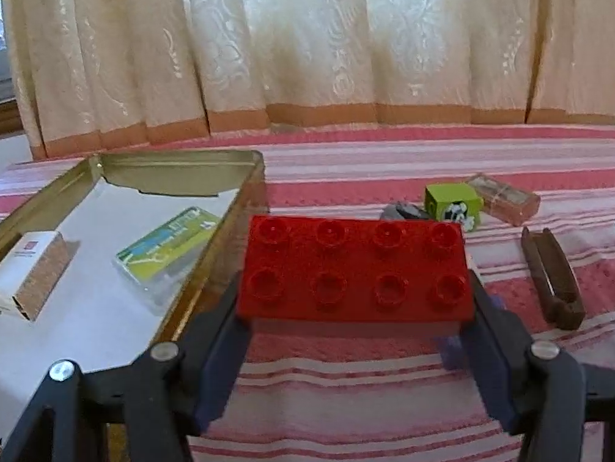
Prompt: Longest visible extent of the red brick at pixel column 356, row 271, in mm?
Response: It's about 61 mm long.

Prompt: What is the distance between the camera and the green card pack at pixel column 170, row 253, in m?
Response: I'd say 0.21 m.

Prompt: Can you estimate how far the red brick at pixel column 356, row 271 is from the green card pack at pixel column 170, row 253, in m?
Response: Close to 0.16 m.

